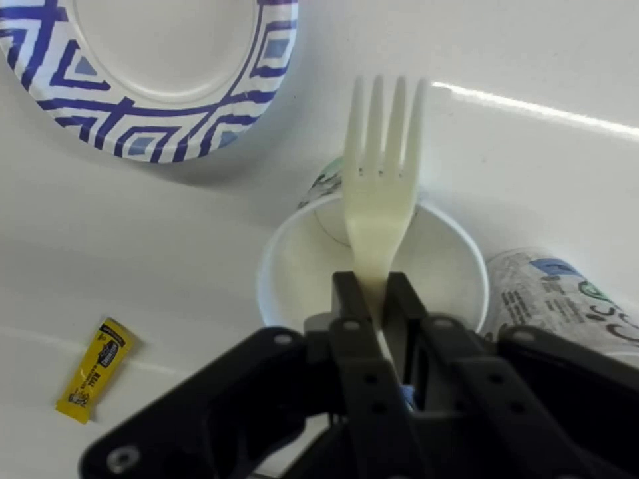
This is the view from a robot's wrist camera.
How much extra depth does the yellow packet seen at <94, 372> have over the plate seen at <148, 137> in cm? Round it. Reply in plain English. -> By about 10cm.
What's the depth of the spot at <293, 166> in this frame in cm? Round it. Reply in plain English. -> About 28cm.
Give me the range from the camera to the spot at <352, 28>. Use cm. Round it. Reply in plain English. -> Depth: 25cm.
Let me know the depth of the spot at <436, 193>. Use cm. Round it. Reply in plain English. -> Depth: 29cm.
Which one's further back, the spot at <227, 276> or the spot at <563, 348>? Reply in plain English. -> That would be the spot at <227, 276>.
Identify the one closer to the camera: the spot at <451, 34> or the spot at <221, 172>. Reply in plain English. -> The spot at <451, 34>, it seems.
